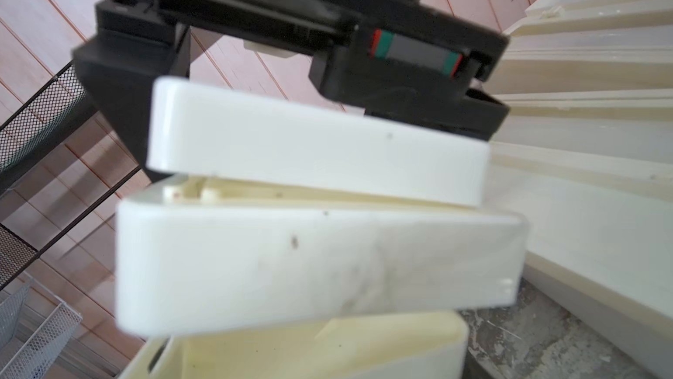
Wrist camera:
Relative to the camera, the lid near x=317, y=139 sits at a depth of 5.3 cm.
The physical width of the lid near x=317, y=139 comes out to 1.4 cm.
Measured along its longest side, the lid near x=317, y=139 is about 6.7 cm.
